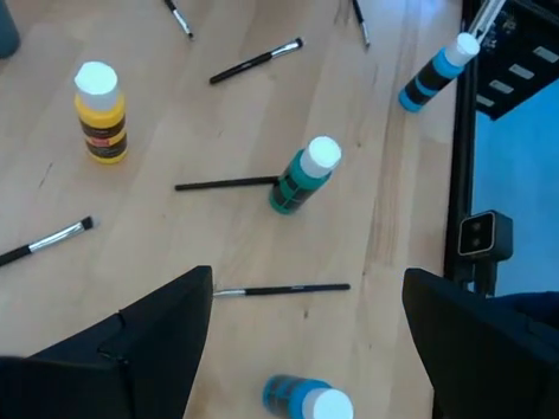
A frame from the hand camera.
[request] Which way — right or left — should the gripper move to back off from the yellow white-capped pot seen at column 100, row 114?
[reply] right
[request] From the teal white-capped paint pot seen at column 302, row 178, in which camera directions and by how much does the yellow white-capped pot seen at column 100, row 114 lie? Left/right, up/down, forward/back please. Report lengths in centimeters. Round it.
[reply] left 15 centimetres, then up 4 centimetres, then back 4 centimetres
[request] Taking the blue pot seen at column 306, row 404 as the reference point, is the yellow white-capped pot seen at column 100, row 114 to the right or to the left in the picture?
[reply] left
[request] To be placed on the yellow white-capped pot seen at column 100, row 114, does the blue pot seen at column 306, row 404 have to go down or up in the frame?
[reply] up
